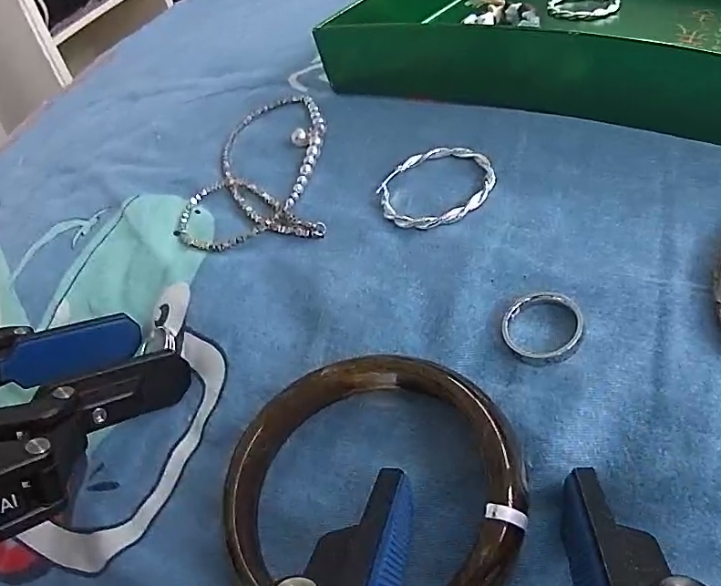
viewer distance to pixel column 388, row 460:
13.0 cm
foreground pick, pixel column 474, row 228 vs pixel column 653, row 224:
Pixel column 653, row 224
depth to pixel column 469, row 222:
17.1 cm
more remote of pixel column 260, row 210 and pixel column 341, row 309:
Pixel column 260, row 210
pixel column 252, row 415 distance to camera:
15.6 cm
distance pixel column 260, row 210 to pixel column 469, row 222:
8.8 cm
